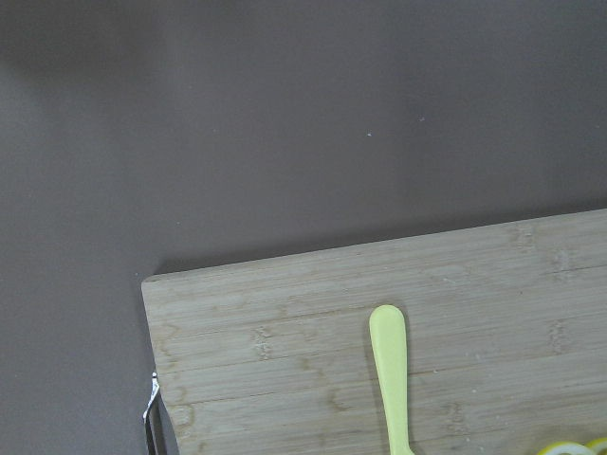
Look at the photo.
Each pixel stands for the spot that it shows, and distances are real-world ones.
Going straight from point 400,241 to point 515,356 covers 0.103 metres.
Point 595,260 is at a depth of 0.273 metres.
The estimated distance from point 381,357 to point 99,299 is 0.189 metres.
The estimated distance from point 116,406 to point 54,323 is 0.070 metres.
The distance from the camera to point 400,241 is 0.275 metres.
